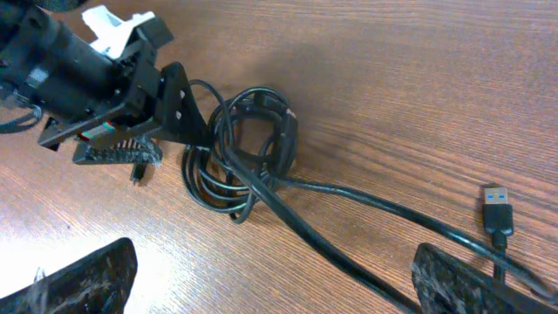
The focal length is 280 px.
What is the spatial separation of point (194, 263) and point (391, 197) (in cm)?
17.6

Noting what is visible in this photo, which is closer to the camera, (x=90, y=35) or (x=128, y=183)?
(x=128, y=183)

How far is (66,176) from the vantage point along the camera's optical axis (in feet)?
1.23

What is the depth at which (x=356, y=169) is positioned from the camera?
0.778ft

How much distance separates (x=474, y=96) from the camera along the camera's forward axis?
0.754 ft

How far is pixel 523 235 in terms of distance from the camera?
178mm

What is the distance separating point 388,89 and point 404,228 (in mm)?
128

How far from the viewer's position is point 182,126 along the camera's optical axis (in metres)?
0.23

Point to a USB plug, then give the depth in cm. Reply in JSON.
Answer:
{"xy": [497, 209], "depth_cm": 18.5}

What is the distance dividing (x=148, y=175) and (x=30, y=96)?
0.16 meters

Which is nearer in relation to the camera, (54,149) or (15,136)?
(54,149)

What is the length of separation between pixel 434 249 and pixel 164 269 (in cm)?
24.1

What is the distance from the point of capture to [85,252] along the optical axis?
0.989ft

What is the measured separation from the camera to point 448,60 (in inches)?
9.95

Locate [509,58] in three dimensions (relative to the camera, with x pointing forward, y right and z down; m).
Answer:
(0.234, 0.195, -0.082)

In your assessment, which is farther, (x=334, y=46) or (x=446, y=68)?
(x=334, y=46)

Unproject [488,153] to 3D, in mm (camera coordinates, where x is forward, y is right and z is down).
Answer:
(207, 157, -2)

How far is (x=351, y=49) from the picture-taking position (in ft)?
0.98

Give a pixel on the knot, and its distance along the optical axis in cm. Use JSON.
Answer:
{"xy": [248, 143], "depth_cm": 29.0}
